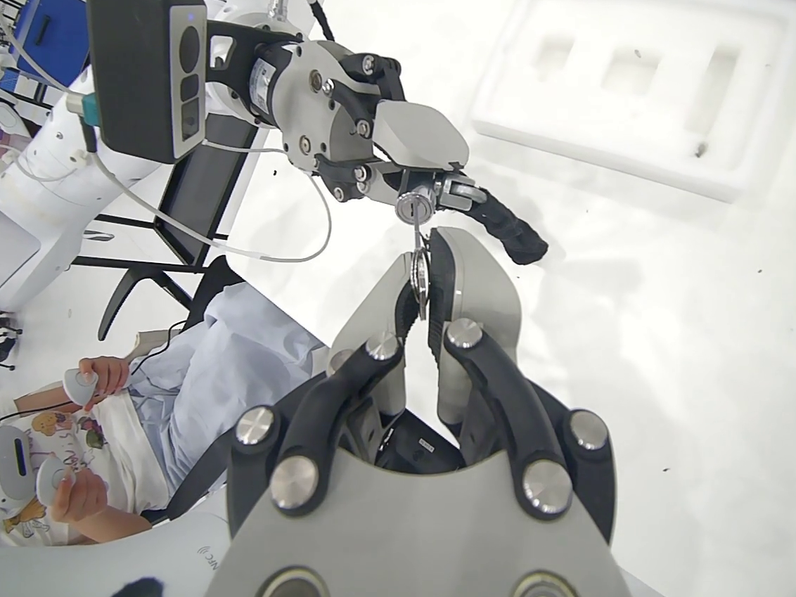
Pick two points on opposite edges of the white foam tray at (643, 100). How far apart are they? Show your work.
Physical span ≈ 30.8 cm
Edges: (504, 31), (775, 106)
Span in pixels = √((775 − 504)² + (106 − 31)²) = 281 px
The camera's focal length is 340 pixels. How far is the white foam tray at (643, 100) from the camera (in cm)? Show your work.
Distance = focal length × physical span ÷ span in pixels = 340 × 30.8 ÷ 281 = 37.3 cm
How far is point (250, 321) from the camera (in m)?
0.594
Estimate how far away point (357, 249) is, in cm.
53.3
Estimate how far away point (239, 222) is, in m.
0.652
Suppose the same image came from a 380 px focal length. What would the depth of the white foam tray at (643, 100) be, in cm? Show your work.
Distance = focal length × physical span ÷ span in pixels = 380 × 30.8 ÷ 281 = 41.7 cm
